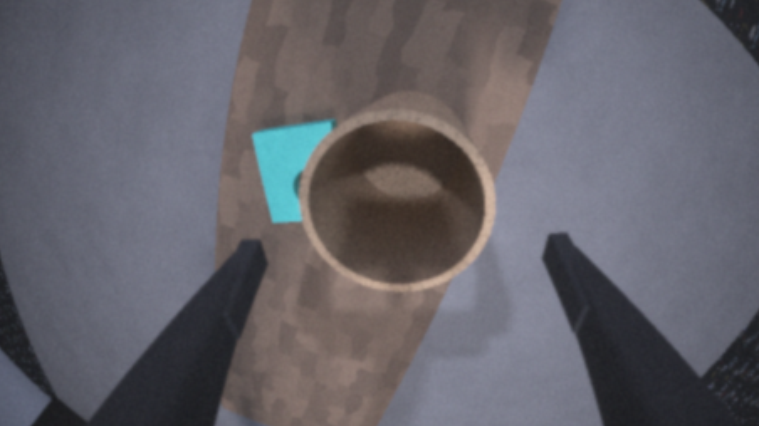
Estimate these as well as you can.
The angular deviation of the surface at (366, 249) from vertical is 1 deg.
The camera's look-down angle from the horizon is 65 deg.
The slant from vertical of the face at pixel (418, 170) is 90 deg.
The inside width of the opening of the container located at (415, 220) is 7.4 cm.
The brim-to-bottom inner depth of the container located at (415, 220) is 9.9 cm.
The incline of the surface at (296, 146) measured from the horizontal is 0 deg.
